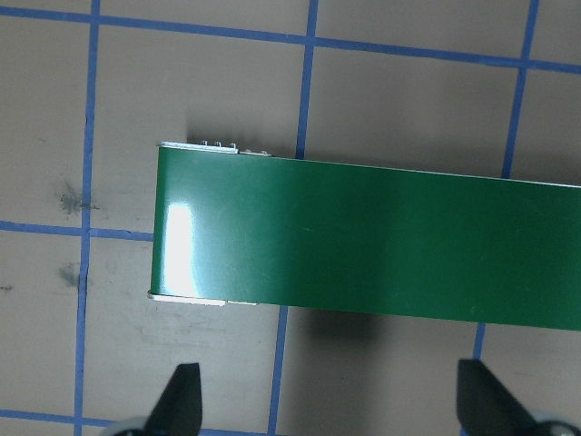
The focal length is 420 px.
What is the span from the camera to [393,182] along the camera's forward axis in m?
0.42

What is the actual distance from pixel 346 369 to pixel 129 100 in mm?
410

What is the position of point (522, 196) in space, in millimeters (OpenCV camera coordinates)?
(231, -19, 427)

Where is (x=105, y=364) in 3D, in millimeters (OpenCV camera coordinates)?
(-233, 183, 514)

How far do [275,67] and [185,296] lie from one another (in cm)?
27.1

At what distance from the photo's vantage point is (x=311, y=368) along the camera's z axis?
51.8 centimetres

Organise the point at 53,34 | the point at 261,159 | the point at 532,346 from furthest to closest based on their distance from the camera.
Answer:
the point at 532,346 → the point at 53,34 → the point at 261,159

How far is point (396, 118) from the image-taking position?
0.48 meters

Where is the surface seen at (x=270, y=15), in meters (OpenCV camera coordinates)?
(-0.029, -0.224, 0.470)

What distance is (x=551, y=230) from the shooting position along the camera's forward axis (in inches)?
16.95

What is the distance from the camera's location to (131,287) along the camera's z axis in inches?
19.80

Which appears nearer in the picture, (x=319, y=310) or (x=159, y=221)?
(x=159, y=221)

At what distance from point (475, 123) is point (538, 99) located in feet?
0.26

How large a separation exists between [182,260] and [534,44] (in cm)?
45.9

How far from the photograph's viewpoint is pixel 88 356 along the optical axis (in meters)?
0.51

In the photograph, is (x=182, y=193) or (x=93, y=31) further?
(x=93, y=31)

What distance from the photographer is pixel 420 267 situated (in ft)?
1.42

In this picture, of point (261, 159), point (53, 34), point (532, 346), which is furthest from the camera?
point (532, 346)

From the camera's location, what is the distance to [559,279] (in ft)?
1.43

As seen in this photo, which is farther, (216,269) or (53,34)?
(53,34)

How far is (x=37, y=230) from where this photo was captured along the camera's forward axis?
1.621 feet

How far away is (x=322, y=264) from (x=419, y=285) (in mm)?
103

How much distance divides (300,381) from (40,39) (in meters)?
0.50
